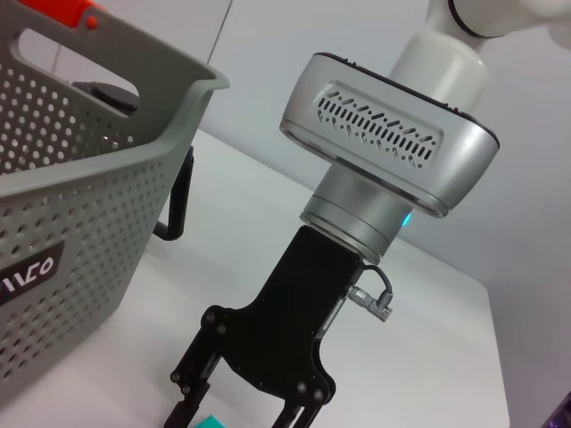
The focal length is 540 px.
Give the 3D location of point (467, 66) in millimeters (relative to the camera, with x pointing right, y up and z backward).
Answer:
(105, 84, -305)

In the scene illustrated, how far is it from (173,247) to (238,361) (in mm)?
250

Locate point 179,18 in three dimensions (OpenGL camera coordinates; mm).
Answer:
(-170, 342, -936)

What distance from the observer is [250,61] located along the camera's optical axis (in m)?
0.925

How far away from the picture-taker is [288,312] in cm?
30.1

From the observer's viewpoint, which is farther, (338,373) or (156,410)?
(338,373)

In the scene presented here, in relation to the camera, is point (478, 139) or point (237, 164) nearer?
point (478, 139)

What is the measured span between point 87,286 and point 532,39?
73.3 cm

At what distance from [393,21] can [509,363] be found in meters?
0.584

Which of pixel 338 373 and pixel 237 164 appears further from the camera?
pixel 237 164

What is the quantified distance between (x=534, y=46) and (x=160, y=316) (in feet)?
2.196

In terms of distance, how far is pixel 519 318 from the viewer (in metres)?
0.886

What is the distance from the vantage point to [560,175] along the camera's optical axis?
81.7 cm

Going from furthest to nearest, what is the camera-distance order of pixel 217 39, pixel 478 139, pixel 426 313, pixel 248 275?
pixel 217 39 > pixel 426 313 > pixel 248 275 > pixel 478 139

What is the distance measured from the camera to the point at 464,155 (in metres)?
0.265

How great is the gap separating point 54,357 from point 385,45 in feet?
2.306

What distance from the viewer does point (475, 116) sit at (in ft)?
2.738

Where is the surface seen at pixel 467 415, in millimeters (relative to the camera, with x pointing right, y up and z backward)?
(172, -180, -501)

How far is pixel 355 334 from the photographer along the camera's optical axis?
543 millimetres

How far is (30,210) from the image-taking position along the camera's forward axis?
0.219 metres

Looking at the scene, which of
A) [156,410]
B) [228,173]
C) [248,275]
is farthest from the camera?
[228,173]

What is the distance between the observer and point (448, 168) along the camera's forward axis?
0.871 ft

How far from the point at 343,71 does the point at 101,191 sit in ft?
0.450
